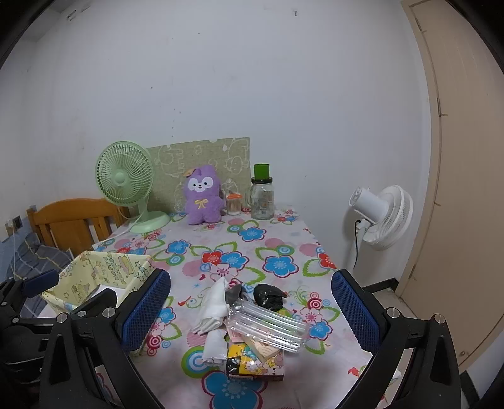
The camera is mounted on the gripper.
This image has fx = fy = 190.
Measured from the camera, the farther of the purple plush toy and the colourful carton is the purple plush toy.
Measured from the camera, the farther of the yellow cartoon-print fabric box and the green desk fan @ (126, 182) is the green desk fan.
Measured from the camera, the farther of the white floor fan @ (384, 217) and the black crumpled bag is the white floor fan.
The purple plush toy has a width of 12.7 centimetres.
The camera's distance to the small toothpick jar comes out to 70.7 centimetres.
